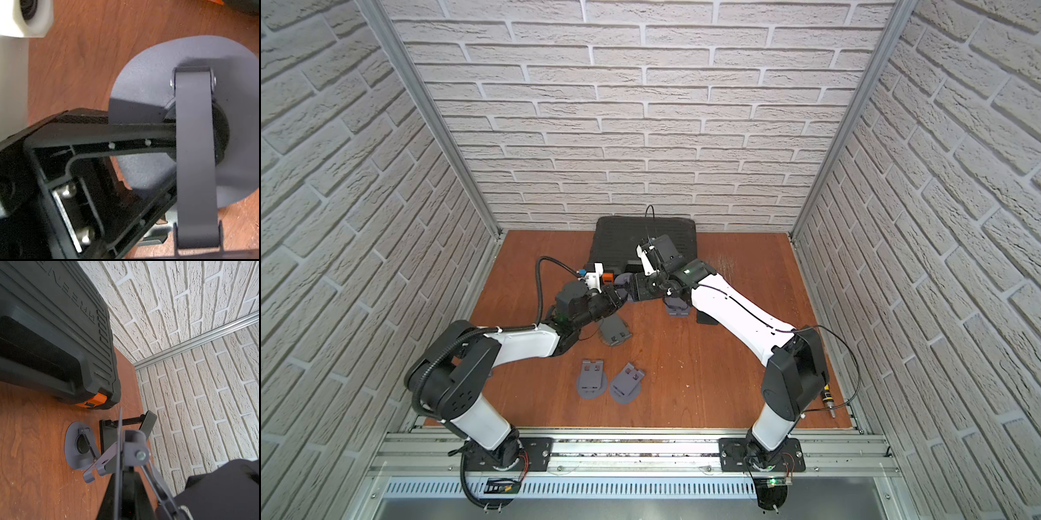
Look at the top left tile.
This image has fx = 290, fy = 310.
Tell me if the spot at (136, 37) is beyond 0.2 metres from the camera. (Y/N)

Y

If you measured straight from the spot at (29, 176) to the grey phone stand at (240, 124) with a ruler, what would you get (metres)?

It comes to 0.097 metres.

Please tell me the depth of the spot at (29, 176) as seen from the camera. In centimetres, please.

I'd say 13.9 centimetres.

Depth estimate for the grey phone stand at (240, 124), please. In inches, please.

It's about 5.4 inches away.

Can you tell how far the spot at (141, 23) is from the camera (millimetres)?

The camera is 344 millimetres from the spot at (141, 23).

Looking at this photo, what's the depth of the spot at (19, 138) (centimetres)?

Depth: 13.9 centimetres.

